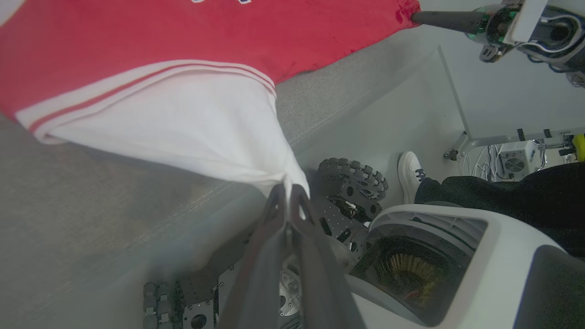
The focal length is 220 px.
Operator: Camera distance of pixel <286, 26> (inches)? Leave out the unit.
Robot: 9.4
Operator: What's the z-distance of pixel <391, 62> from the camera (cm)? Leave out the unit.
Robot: 36.9
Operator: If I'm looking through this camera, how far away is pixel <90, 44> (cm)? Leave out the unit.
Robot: 13.1
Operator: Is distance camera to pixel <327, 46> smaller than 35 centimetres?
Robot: yes
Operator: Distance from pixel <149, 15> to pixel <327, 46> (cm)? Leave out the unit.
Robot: 18.6
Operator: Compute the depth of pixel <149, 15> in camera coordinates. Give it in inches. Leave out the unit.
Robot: 6.0
